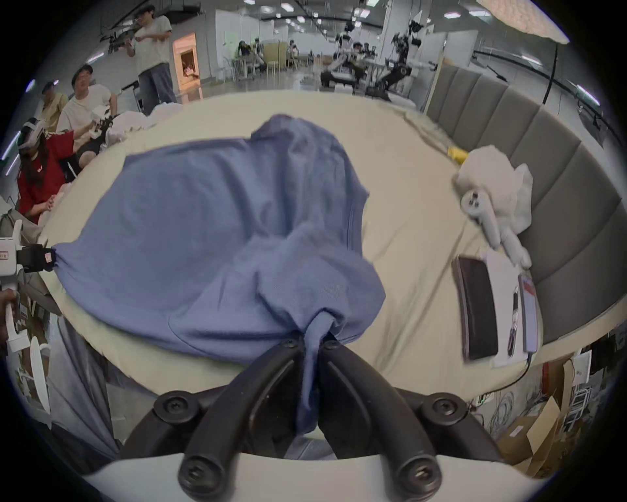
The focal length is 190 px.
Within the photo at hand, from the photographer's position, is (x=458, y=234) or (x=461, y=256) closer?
(x=461, y=256)

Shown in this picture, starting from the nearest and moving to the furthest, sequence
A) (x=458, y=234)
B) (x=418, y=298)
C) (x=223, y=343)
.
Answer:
(x=223, y=343), (x=418, y=298), (x=458, y=234)

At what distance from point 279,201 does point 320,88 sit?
12.621 feet

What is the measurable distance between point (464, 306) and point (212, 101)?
1170 mm

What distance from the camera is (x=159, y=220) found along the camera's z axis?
234mm

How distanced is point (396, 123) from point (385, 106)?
25.7 centimetres

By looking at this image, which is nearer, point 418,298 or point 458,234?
point 418,298

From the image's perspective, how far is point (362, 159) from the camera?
13.74 inches

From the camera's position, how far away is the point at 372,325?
187 mm

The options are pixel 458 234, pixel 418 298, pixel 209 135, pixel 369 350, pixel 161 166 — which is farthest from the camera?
pixel 209 135

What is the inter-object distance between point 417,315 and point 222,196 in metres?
0.325

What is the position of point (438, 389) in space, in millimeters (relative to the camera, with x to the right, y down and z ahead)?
(149, 165, 146)

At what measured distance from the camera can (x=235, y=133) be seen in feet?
1.269

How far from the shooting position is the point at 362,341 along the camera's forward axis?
178mm

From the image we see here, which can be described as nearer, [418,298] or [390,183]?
[418,298]

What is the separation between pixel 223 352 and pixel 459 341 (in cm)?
27.5

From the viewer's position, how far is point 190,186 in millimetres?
270

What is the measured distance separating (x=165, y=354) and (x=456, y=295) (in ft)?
1.259

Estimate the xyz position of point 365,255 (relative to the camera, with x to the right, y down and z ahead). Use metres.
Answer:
(0.067, 0.005, 0.233)

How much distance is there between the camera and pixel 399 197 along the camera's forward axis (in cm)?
29.7

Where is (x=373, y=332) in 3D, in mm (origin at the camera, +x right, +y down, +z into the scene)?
(66, 88, 183)

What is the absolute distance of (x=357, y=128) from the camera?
439 millimetres

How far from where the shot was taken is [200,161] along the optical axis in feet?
1.017
